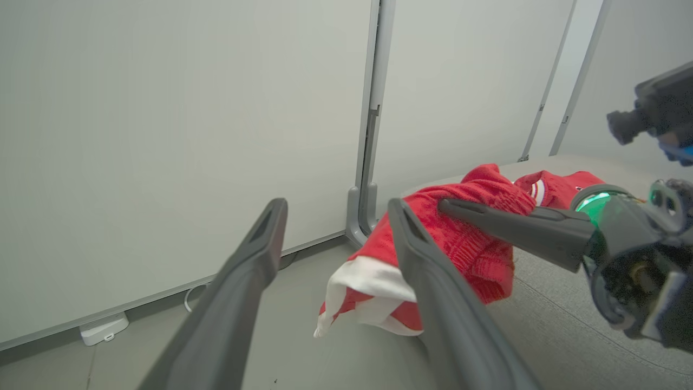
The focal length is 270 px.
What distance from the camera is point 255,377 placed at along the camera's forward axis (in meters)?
0.545

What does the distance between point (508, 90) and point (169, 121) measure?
1.222 metres

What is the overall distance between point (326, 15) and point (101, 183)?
1.923ft

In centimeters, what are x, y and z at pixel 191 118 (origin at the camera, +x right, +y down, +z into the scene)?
(-31.6, -13.9, 53.4)

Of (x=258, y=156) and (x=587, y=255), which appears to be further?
(x=258, y=156)

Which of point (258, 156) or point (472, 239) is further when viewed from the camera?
point (258, 156)

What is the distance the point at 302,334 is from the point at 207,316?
2.225 feet

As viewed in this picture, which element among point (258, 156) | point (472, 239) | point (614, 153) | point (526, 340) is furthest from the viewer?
point (614, 153)

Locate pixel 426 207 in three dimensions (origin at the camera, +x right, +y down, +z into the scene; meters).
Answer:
(0.053, 0.014, 0.174)

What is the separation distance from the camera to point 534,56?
1109mm

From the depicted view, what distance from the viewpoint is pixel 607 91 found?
1.076m

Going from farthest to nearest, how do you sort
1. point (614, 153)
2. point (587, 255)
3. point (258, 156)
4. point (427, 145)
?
point (614, 153), point (427, 145), point (258, 156), point (587, 255)

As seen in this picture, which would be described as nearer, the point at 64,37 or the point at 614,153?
the point at 64,37

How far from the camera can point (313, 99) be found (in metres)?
0.666

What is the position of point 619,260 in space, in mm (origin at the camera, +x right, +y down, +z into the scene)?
(118, 32, 108)

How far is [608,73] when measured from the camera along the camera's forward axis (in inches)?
41.69

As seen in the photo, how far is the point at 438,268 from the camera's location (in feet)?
0.223

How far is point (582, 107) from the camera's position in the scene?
3.847 feet

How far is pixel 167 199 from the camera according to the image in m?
0.566

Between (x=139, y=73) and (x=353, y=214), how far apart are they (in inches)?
26.07

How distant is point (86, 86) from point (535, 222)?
64.1 centimetres

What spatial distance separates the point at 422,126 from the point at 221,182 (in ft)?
2.186

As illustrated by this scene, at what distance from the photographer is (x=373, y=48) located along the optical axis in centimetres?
70.9
